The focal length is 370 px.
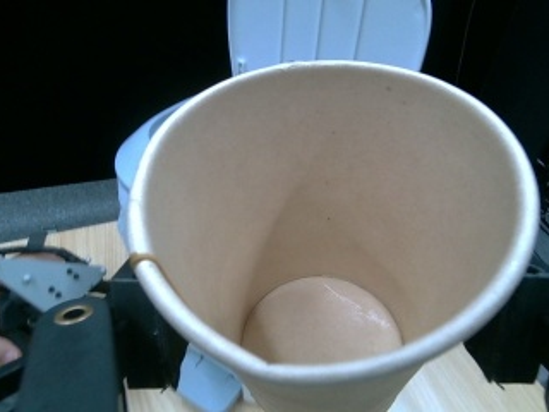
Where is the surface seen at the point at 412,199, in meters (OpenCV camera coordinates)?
(0.038, -0.002, 0.101)

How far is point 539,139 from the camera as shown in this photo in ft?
4.449

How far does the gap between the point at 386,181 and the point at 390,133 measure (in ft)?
0.059

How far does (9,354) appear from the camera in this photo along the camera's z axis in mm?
318

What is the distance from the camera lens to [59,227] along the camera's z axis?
1460 mm

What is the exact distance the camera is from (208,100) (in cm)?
8.5

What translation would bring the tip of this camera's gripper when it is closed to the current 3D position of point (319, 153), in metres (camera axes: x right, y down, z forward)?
(0.002, -0.022, 0.002)

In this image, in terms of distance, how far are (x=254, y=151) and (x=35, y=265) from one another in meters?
0.292

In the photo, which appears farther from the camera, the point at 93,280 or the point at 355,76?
the point at 93,280

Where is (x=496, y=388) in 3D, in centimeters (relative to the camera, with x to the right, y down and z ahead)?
(23.8, 19.6, 38.9)

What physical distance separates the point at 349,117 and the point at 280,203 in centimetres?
4.2

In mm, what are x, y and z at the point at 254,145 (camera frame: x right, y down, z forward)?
(-5, -16, 101)

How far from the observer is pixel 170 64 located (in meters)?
1.302

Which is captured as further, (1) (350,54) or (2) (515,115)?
(2) (515,115)

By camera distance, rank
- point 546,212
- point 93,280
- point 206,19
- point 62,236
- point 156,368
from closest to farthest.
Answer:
point 156,368
point 93,280
point 62,236
point 206,19
point 546,212

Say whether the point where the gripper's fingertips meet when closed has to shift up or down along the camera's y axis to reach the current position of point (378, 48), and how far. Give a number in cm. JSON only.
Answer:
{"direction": "up", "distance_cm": 12.1}

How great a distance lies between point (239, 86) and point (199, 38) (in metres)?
1.322

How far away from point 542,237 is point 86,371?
1.940 metres

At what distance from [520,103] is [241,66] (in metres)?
1.396

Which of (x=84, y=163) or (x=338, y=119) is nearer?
(x=338, y=119)

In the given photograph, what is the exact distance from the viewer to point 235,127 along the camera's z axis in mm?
93

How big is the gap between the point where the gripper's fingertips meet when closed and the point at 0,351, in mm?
337

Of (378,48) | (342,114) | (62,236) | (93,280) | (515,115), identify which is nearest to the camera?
(342,114)

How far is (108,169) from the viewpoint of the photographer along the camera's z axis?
4.959 feet

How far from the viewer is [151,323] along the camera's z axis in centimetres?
7.1

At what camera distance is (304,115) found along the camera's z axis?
0.330 ft

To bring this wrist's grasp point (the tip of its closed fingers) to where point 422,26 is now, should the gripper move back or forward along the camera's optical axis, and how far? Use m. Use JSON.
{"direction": "forward", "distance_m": 0.133}
